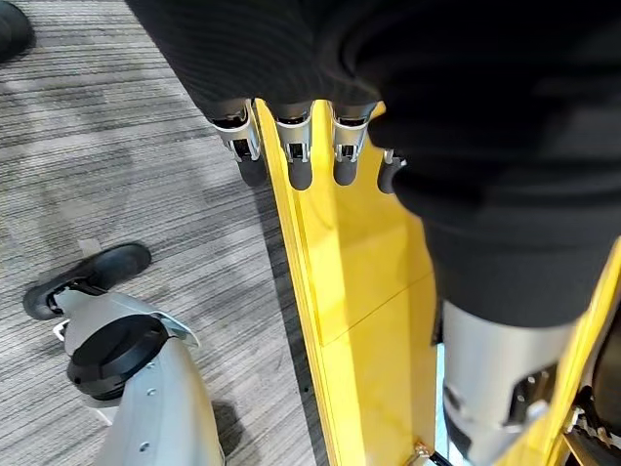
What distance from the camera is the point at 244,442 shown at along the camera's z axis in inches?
29.03

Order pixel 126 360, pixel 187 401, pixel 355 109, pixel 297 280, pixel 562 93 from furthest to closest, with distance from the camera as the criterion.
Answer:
1. pixel 297 280
2. pixel 126 360
3. pixel 187 401
4. pixel 355 109
5. pixel 562 93

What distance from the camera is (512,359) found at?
2.28 inches

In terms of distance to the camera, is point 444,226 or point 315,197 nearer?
point 444,226

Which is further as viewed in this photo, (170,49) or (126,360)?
(126,360)

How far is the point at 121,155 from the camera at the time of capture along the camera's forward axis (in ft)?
1.74

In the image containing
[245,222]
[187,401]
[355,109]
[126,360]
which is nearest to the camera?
[355,109]

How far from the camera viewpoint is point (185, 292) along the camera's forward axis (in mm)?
611

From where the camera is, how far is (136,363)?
0.24 m

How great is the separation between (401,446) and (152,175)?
948mm

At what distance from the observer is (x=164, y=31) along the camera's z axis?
0.237 ft

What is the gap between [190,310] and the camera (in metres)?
0.62

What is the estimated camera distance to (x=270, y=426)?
780mm

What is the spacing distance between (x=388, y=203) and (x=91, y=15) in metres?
0.59

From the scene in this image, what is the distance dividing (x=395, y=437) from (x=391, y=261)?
1.736 ft

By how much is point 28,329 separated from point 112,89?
15.92 inches

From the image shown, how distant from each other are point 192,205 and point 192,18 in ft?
1.88

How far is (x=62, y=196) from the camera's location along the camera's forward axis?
496 mm

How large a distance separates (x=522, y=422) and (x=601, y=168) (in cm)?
5.5

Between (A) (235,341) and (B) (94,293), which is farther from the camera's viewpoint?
(A) (235,341)

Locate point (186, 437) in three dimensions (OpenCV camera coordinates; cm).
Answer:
(-7.5, 12.4, 18.3)

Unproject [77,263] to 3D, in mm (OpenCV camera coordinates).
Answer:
(-380, 50, 512)

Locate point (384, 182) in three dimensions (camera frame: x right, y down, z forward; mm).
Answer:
(42, -29, 176)
